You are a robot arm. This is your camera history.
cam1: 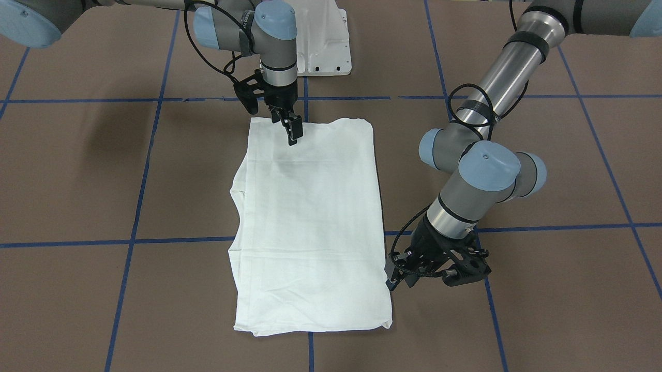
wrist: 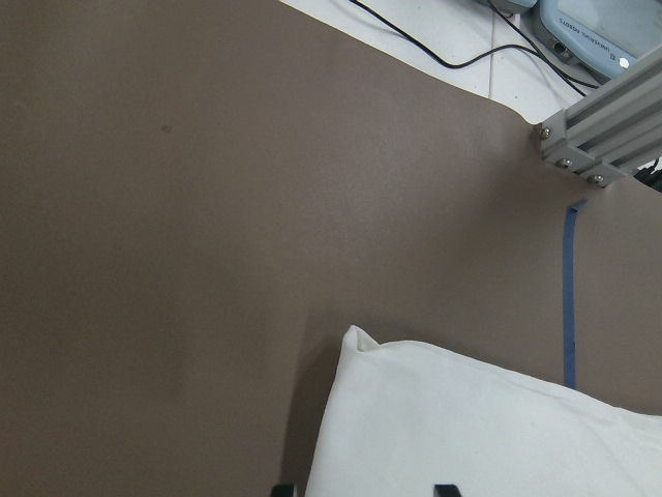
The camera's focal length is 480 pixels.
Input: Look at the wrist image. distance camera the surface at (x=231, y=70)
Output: 27.3 centimeters or so.
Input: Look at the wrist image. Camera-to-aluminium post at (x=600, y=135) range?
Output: Depth: 32.5 centimeters.
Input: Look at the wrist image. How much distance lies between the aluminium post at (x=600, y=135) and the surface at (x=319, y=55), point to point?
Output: ~19.6 centimeters
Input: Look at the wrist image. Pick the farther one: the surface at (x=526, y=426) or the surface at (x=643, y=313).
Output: It's the surface at (x=643, y=313).
